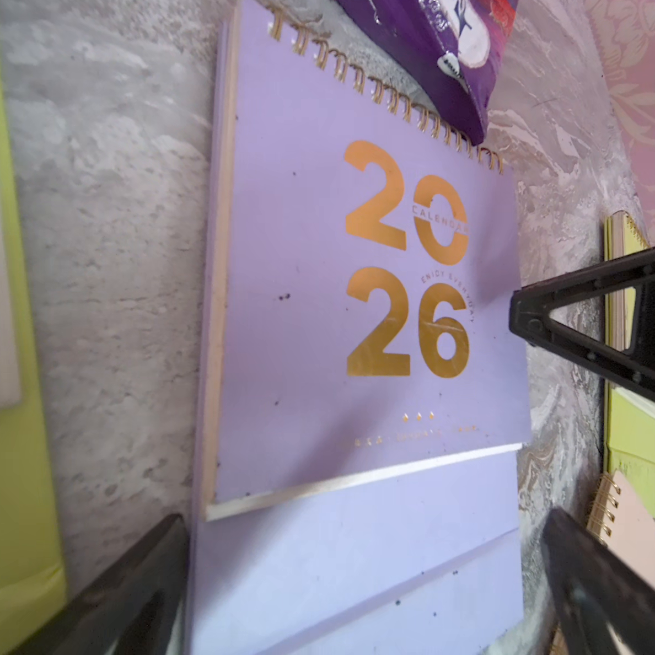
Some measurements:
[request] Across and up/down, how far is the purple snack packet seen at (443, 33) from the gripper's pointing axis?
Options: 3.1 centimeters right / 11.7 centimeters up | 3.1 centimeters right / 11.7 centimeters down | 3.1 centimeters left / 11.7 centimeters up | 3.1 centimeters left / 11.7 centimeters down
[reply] 3.1 centimeters right / 11.7 centimeters up
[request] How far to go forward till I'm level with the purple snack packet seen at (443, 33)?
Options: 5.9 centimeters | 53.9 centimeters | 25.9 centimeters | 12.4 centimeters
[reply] 12.4 centimeters
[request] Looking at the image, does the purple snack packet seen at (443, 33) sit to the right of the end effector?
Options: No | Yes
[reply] Yes
